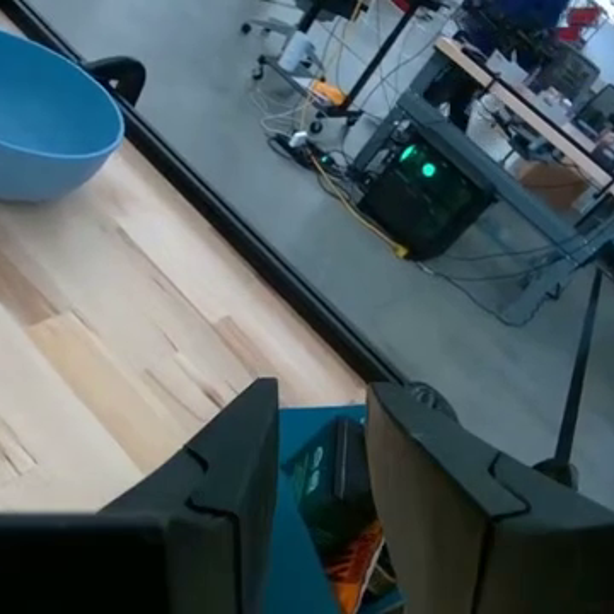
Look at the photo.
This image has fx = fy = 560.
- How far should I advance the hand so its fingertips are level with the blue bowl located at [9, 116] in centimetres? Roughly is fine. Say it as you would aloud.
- Thirty-seven centimetres.
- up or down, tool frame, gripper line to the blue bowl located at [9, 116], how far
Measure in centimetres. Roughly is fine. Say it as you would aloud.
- Up by five centimetres.
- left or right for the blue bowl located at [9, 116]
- Left.
